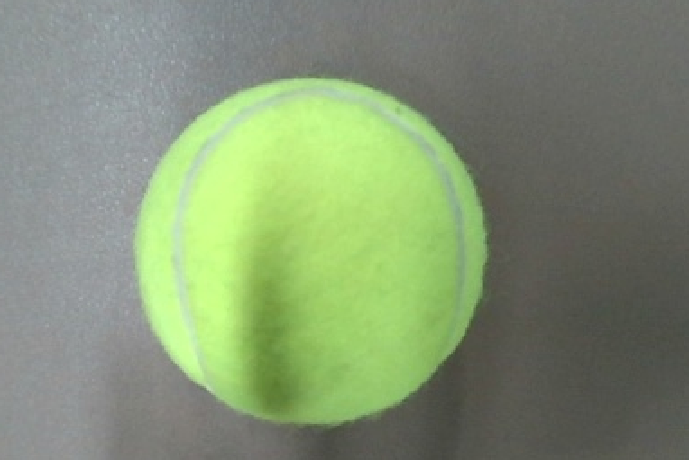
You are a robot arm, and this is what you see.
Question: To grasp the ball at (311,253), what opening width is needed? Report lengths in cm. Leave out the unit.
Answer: 5.8

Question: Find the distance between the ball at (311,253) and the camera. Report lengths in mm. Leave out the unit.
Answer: 106

